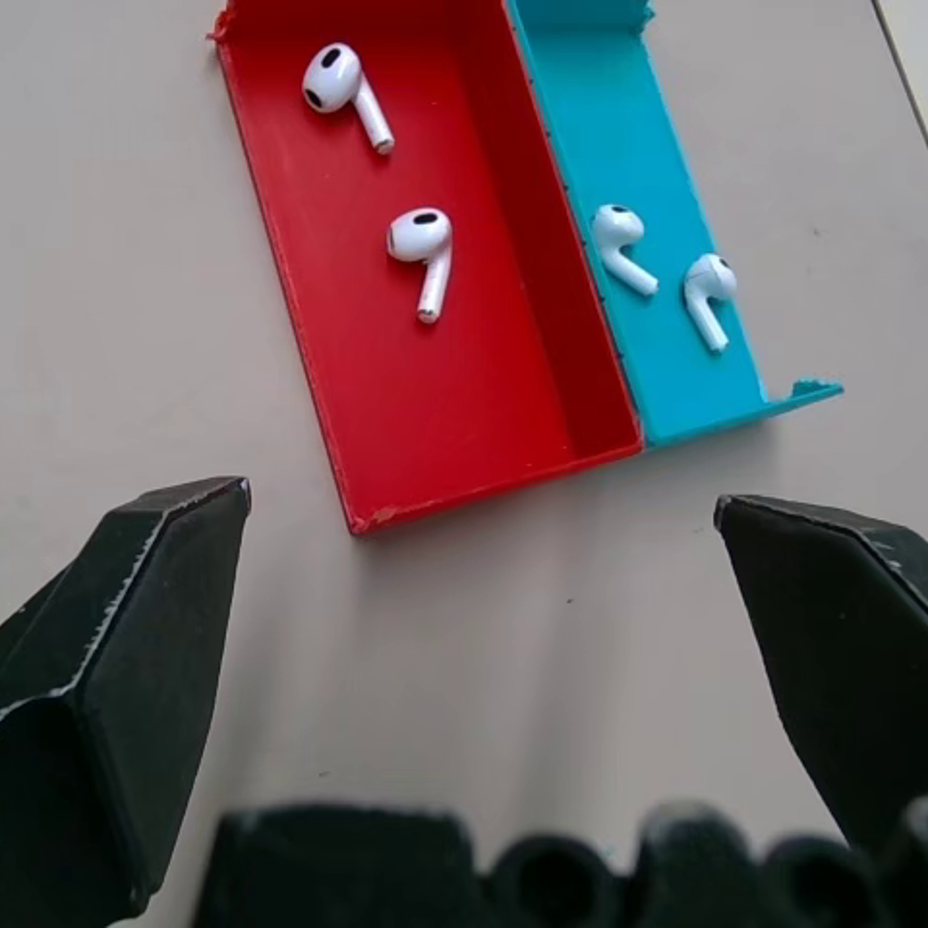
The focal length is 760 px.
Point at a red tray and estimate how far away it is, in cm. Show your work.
Location: (488, 401)
Edges: (280, 271), (561, 191)
Apparent size = sqrt((561 - 280)^2 + (271 - 191)^2) = 292 px
Physical size ≈ 7.9 cm
Distance = focal length * physical size / apparent size = 760 * 7.9 / 292 = 20.6 cm
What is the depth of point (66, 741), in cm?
5.8
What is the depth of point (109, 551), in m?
0.070
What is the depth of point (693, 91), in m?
0.272
